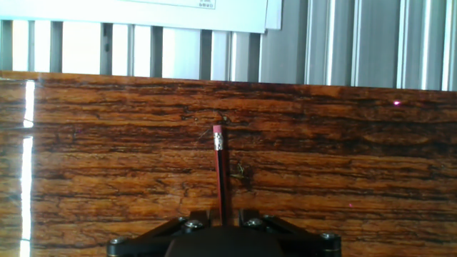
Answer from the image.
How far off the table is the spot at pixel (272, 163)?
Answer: Approx. 0.000 m
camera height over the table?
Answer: Approx. 0.264 m
